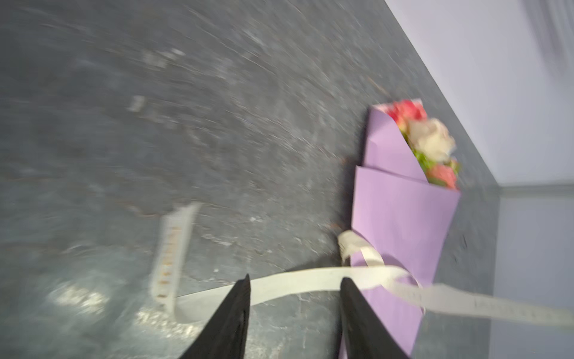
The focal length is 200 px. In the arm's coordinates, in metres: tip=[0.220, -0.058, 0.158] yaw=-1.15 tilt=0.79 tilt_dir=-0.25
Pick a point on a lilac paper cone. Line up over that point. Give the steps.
Lilac paper cone: at (403, 210)
Spot straight below the gripper: (216, 242)
Gap right in the picture ≈ 0.296 m
Gap up in the picture ≈ 0.027 m
Picture right, in the arm's axes = (cos(yaw), sin(yaw)) = (cos(-1.15), sin(-1.15)) = (0.408, -0.913)
Picture up, in the arm's axes = (-sin(yaw), cos(yaw)) = (0.913, 0.408)
Move = gap right × picture right + gap up × picture up = 0.296 × (0.408, -0.913) + 0.027 × (0.913, 0.408) = (0.145, -0.259) m
New position = tip + move = (0.220, -0.058) + (0.145, -0.259) = (0.365, -0.317) m
Length of the move = √(0.145² + (-0.259)²) = 0.297 m
Lined up already (within 0.02 m)? 0.297 ≥ 0.02, so no
